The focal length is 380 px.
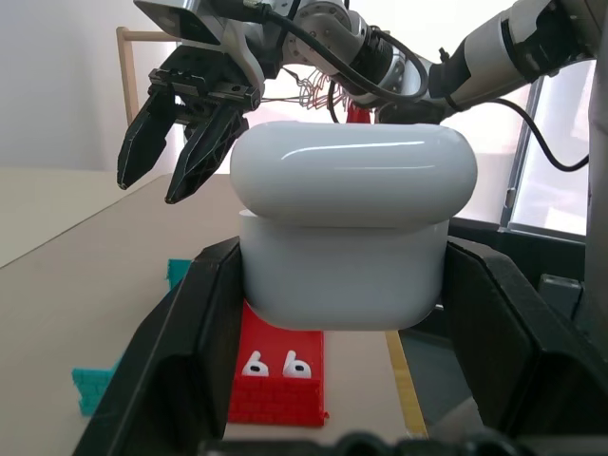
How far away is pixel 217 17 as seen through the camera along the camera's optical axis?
8.84 inches

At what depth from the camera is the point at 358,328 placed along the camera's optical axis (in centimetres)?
9.1

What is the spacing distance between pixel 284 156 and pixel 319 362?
0.21 metres

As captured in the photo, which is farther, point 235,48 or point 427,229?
point 235,48

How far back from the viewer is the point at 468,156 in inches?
2.93

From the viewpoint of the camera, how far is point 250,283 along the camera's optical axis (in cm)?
9.2

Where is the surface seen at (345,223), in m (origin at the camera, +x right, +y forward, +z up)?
(0.009, 0.080, 0.002)

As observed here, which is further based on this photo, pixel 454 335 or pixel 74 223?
pixel 74 223

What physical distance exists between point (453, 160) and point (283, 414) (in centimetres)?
18.6

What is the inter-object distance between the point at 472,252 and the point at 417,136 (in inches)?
1.10

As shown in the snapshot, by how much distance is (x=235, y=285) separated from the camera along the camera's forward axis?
89 millimetres

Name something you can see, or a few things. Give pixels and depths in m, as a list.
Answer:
- glossy white case [351,228]: 0.083 m

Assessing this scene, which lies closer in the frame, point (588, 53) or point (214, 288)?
point (214, 288)

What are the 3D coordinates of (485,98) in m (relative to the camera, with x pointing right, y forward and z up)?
(0.172, 0.341, 0.126)

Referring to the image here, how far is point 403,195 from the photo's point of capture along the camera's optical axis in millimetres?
74

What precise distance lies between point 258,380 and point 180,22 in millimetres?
217

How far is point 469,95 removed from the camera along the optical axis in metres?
0.34

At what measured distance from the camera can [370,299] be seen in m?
0.09
